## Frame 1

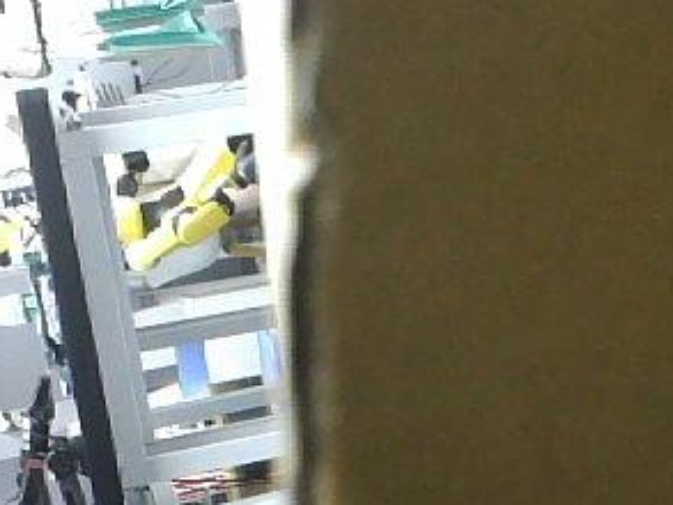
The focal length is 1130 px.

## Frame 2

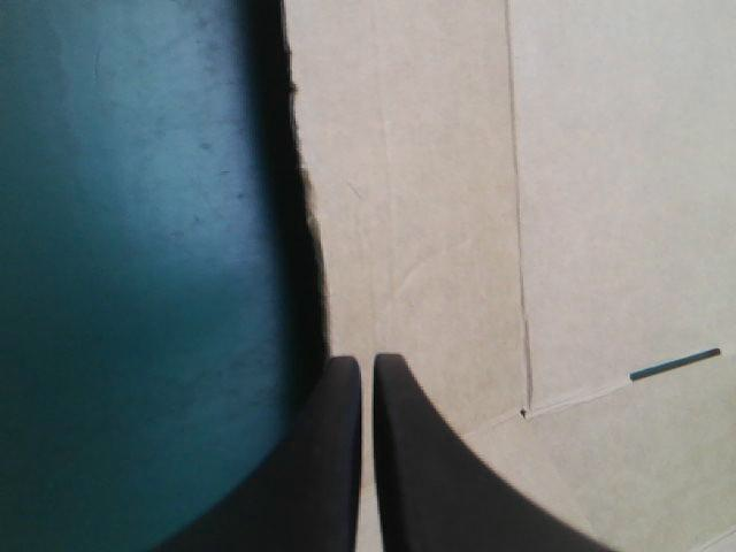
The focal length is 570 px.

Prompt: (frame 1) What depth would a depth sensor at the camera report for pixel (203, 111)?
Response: Looks like 188 cm.

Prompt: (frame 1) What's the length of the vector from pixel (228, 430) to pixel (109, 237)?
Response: It comes to 41 cm.

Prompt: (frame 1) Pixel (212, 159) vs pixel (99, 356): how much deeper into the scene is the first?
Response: Roughly 171 cm.

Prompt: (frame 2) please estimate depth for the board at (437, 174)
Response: It's about 22 cm away.

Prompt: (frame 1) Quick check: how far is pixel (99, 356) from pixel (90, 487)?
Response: I'd say 23 cm.

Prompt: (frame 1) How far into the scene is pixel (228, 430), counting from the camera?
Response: 201 cm, roughly.

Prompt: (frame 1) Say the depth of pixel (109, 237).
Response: Estimated at 189 cm.

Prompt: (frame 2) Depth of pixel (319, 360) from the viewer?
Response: Somewhere near 21 cm.

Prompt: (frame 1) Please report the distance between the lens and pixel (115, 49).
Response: Estimated at 360 cm.

